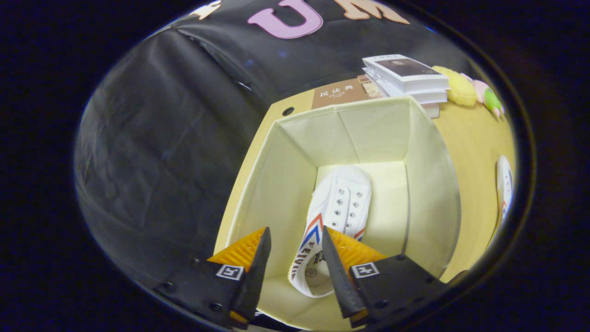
1. Would you say point <422, 198> or point <221, 137> is farther from the camera?
point <221, 137>
2. Is point <289, 86> nearer to the point the photo was taken from than point <173, 148>?
nope
3. What's the spatial distance between point <422, 198> and point <289, 86>? I need it in centimeters. A rough figure will do. Spell it out.
eighty-two centimetres
4. Work out how far point <192, 141> is from the camera's viewpoint. I need it in centimeters. A rough figure will do. Spell it out.
fifty-one centimetres
5. Are the camera and point <353, 244> separated by more than 5 centimetres?
yep
